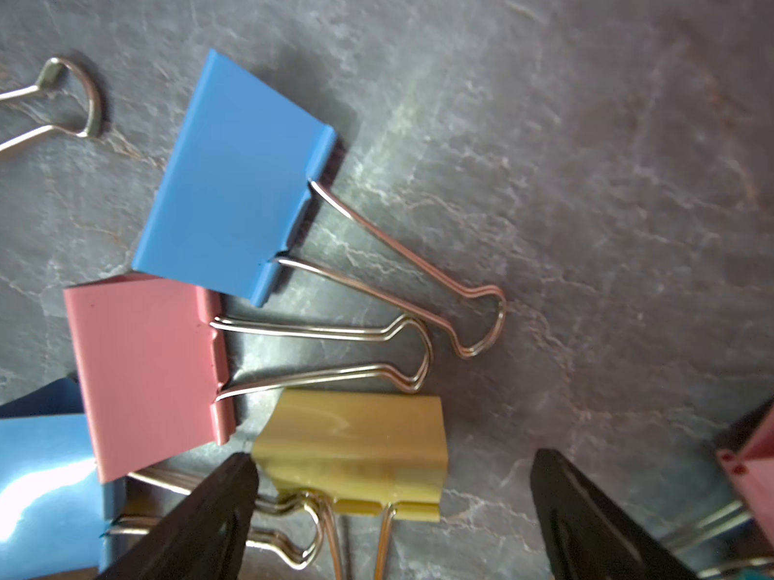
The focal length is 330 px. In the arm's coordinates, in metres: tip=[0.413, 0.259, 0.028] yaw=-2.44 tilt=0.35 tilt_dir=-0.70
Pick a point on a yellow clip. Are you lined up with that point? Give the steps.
Yellow clip: pixel (353, 444)
Where the gripper would land: (391, 474)
Error right in the image ≈ -0.009 m
Error up in the image ≈ 0.013 m
Image right, in the arm's axes = (cos(yaw), sin(yaw)) = (cos(-2.44), sin(-2.44)) = (-0.764, -0.645)
Image up, in the arm's axes = (-sin(yaw), cos(yaw)) = (0.645, -0.764)
Move = error right · image right + error up · image up = -0.009 · (-0.764, -0.645) + 0.013 · (0.645, -0.764) = (0.015, -0.004) m
Target = tip + move = (0.413, 0.259) + (0.015, -0.004) = (0.428, 0.255) m
Length of the move = √(0.015² + (-0.004)²) = 0.016 m
Lined up (within 0.02 m)? 0.016 < 0.02, so yes
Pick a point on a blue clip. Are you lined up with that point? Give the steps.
Blue clip: pixel (232, 182)
Where the gripper would land: (391, 474)
Error right in the image ≈ -0.040 m
Error up in the image ≈ 0.076 m
Image right, in the arm's axes = (cos(yaw), sin(yaw)) = (cos(-2.44), sin(-2.44)) = (-0.764, -0.645)
Image up, in the arm's axes = (-sin(yaw), cos(yaw)) = (0.645, -0.764)
Move = error right · image right + error up · image up = -0.040 · (-0.764, -0.645) + 0.076 · (0.645, -0.764) = (0.080, -0.032) m
Target = tip + move = (0.413, 0.259) + (0.080, -0.032) = (0.493, 0.227) m
Length of the move = √(0.080² + (-0.032)²) = 0.086 m
Lined up (within 0.02 m)? 0.086 ≥ 0.02, so no
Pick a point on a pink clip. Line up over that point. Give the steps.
Pink clip: pixel (145, 374)
Where the gripper would land: (391, 474)
Error right in the image ≈ -0.070 m
Error up in the image ≈ 0.027 m
Image right, in the arm's axes = (cos(yaw), sin(yaw)) = (cos(-2.44), sin(-2.44)) = (-0.764, -0.645)
Image up, in the arm's axes = (-sin(yaw), cos(yaw)) = (0.645, -0.764)
Move = error right · image right + error up · image up = -0.070 · (-0.764, -0.645) + 0.027 · (0.645, -0.764) = (0.071, 0.025) m
Target = tip + move = (0.413, 0.259) + (0.071, 0.025) = (0.484, 0.284) m
Length of the move = √(0.071² + 0.025²) = 0.075 m
Lined up to begin with (within 0.02 m)? 0.075 ≥ 0.02, so no
